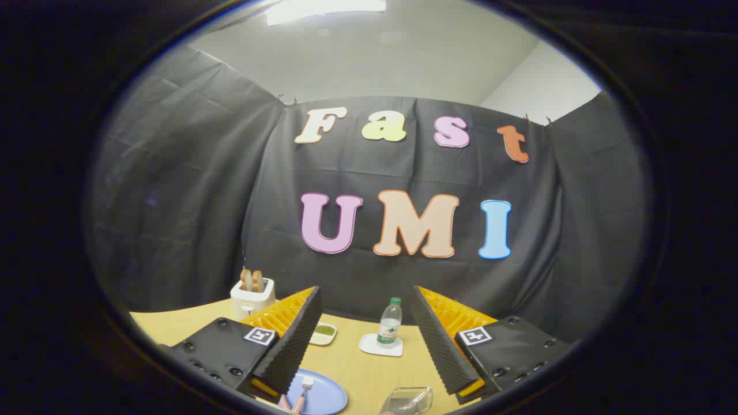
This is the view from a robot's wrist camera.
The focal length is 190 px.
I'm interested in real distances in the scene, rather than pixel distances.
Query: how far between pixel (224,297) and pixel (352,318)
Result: The estimated distance from pixel (352,318) to pixel (224,297) is 74.9cm.
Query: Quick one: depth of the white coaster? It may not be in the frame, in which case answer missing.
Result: The white coaster has a depth from the camera of 45.4cm.
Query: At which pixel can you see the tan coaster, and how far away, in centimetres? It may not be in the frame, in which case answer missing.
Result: missing
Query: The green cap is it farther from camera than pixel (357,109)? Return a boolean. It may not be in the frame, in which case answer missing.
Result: False
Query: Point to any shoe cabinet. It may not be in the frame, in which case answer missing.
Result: missing
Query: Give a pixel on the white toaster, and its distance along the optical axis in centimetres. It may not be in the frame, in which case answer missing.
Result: (252,297), 42.1cm
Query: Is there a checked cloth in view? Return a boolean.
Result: False
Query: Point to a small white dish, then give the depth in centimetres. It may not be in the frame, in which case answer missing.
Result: (324,333), 50.2cm
